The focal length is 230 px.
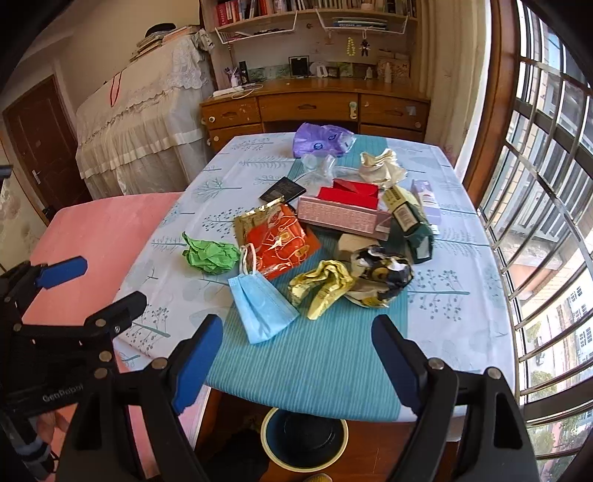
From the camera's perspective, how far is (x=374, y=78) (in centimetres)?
103.5

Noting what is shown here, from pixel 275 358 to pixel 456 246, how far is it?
32.7cm

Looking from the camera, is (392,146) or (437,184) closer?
(437,184)

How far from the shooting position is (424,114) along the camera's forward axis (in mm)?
786

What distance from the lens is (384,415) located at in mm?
188

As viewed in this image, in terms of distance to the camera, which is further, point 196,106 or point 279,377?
point 196,106

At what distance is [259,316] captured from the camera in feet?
0.839

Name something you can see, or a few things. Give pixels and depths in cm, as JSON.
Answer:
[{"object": "crumpled blue face mask", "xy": [261, 309], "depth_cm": 26.0}, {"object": "cloth-covered desk", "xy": [445, 319], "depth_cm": 24.3}]

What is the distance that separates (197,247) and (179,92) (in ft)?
3.926

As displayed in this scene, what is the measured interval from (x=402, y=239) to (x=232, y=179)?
0.378m

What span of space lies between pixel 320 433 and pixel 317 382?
65.4 cm

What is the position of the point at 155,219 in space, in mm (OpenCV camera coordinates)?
(-472, -121, 644)

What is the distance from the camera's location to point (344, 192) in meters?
0.323

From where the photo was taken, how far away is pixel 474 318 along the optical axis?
0.235 meters

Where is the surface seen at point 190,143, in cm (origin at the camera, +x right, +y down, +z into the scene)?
(-62.5, -65.9, 110.8)

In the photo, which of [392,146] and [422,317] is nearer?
[422,317]

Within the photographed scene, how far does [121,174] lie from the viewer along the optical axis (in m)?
1.203

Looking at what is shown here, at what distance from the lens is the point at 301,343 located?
252 mm
